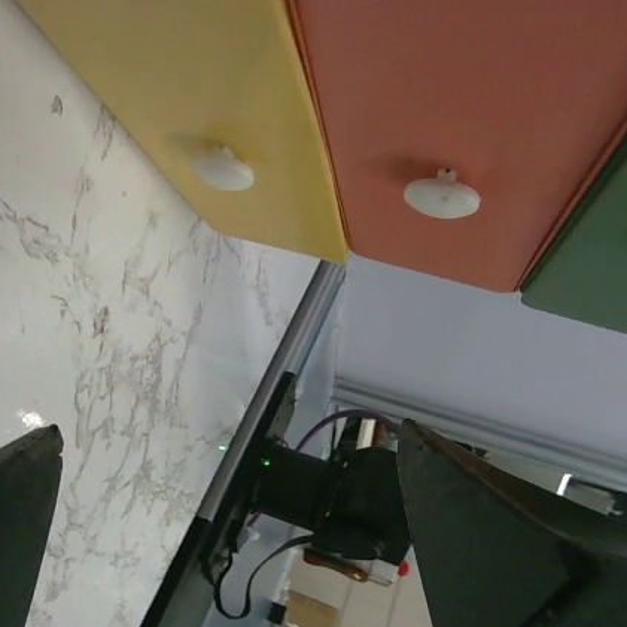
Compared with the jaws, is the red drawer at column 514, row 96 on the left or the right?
To bring the tool in line with the red drawer at column 514, row 96, nudge it right.
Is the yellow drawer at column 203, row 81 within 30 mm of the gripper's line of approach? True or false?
false
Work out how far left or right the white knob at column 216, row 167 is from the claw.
Centering the tool tip on the white knob at column 216, row 167 calls for a sideways translation of 3 mm to the left.
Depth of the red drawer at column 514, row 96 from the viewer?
The distance from the camera to the red drawer at column 514, row 96 comes out to 119 mm.
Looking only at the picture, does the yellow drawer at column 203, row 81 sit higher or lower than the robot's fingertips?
The yellow drawer at column 203, row 81 is higher in the picture.
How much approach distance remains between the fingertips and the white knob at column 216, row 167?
The approach depth from the fingertips to the white knob at column 216, row 167 is about 82 mm.
